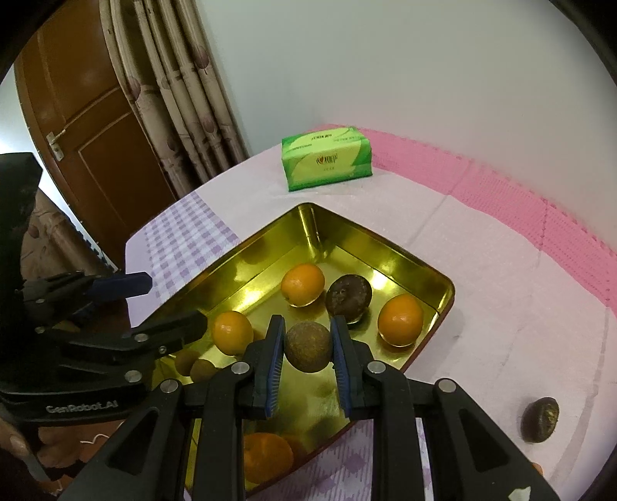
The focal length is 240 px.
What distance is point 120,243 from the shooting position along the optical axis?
106.3cm

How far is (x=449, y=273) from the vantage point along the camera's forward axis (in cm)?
20.4

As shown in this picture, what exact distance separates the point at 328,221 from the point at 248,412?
0.196 metres

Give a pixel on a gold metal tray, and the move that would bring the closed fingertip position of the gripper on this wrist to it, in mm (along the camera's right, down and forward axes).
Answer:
(405, 262), offset (77, -37, 47)

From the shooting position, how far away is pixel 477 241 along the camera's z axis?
0.717ft

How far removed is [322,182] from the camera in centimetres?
34.3

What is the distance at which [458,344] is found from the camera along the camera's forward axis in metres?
0.158

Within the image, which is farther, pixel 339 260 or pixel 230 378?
pixel 339 260

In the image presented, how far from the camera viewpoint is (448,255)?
0.711 ft

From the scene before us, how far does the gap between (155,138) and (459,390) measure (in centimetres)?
120.2

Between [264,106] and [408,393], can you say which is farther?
[264,106]

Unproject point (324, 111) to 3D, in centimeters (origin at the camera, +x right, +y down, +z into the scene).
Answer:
(5.0, -41.0, 55.0)

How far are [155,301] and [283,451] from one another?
9.62 inches

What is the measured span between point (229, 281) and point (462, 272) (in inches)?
9.29

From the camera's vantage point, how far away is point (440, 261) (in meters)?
0.215

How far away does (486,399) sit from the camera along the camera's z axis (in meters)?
0.120

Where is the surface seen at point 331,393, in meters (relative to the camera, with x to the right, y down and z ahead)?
(0.018, 0.099, 0.160)

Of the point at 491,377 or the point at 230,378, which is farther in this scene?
the point at 491,377

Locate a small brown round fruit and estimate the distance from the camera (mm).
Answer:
(309,347), 102 mm

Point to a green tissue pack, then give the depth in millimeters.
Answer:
[327,162], 320 millimeters

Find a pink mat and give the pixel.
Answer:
(540,216)
